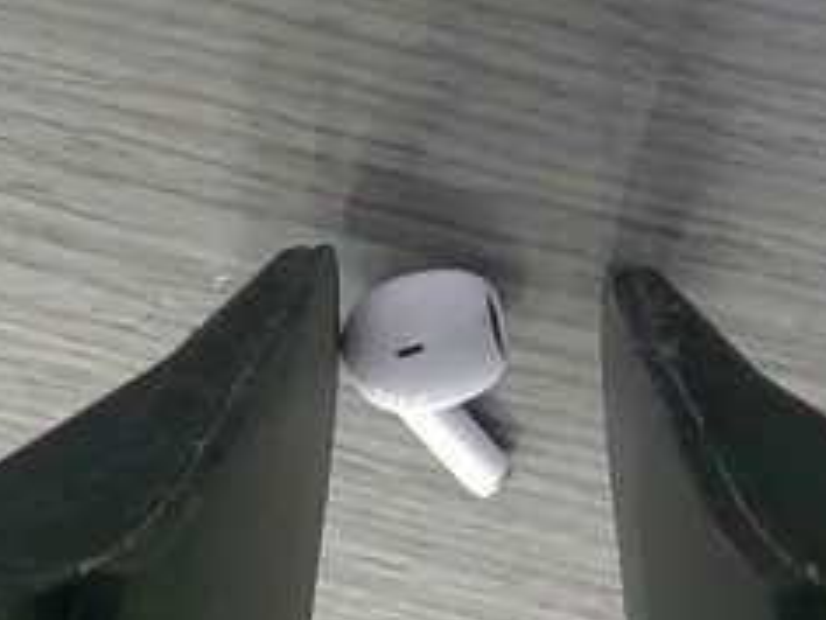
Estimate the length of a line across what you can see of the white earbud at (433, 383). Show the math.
True size ≈ 1.5 cm
Endpoints: (359, 386), (495, 382)
Size in pixels = sqrt((495 - 359)^2 + (386 - 382)^2) = 136 px
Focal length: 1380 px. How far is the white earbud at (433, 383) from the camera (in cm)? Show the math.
Distance = focal length * true size / size in pixels = 1380 * 1.5 / 136 = 15.2 cm
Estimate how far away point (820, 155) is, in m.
0.141
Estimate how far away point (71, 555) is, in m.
0.072
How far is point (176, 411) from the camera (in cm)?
9.9
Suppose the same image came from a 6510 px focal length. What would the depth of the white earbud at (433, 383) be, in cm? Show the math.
Distance = focal length * true size / size in pixels = 6510 * 1.5 / 136 = 71.8 cm
